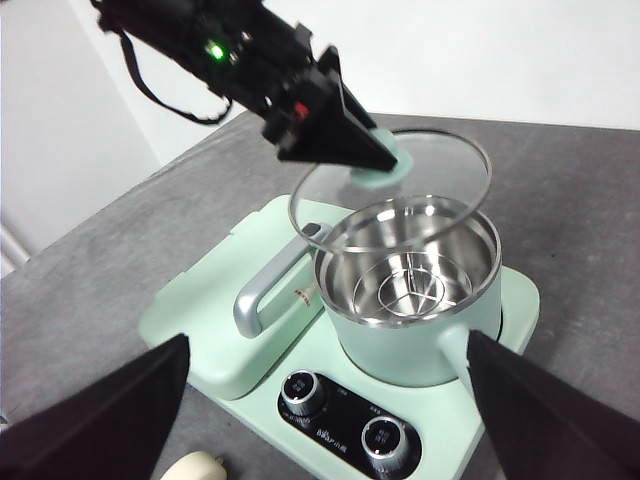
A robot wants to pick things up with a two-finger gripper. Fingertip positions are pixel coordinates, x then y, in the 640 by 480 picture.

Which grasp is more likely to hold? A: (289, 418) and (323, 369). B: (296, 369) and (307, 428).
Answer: B

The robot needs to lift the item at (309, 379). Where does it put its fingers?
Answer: [[280, 414], [325, 376]]

